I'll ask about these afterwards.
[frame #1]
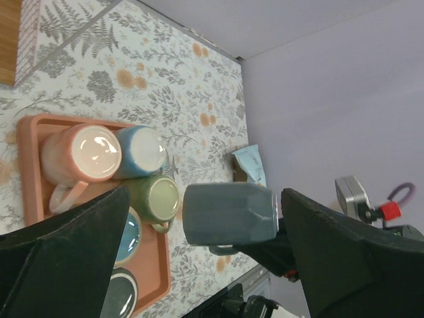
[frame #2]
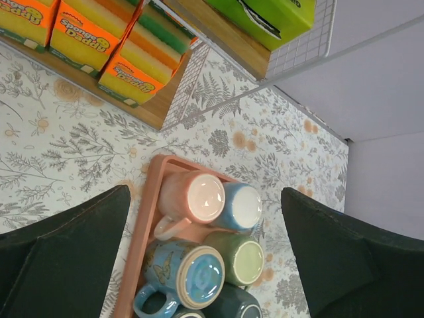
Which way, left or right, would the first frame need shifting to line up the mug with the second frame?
right
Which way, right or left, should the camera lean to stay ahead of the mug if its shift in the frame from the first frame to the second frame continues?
right
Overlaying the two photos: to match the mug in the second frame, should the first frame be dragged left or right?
right
